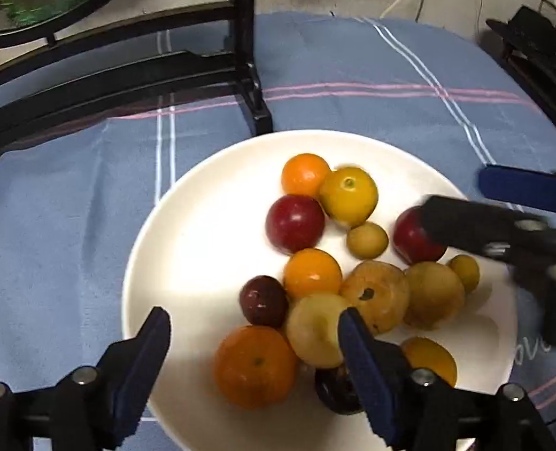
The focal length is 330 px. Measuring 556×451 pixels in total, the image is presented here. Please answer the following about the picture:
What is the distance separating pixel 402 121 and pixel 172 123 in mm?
227

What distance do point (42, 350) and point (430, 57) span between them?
0.53 m

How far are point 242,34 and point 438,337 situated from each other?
0.29 meters

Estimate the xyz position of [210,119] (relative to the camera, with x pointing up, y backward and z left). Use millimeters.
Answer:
(103, -303, 65)

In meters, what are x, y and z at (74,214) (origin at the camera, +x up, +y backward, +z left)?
(0.009, -0.226, 0.162)

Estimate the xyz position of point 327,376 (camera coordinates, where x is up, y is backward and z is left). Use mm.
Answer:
(-80, -160, -28)

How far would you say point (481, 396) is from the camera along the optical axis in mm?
70

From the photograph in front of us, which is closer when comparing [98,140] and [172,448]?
[172,448]

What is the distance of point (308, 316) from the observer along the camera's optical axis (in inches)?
6.04

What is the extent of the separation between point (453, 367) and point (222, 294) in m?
0.15

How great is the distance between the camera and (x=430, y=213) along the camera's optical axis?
0.381ft

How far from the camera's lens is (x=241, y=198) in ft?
0.77

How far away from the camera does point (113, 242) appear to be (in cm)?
21.6

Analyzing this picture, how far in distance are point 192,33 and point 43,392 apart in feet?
1.49

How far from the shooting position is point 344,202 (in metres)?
0.20

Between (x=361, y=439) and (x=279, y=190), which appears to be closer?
(x=361, y=439)

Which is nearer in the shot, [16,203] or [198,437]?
[198,437]

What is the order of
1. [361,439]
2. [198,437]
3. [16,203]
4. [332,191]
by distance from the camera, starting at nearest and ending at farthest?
[198,437] → [361,439] → [332,191] → [16,203]

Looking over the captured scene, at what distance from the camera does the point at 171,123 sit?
0.30m

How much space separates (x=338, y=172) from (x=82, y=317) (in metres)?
0.20

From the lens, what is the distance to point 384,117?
302 mm

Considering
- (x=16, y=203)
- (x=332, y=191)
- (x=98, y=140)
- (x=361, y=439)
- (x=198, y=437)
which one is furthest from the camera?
(x=98, y=140)

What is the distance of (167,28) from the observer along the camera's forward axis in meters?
0.23
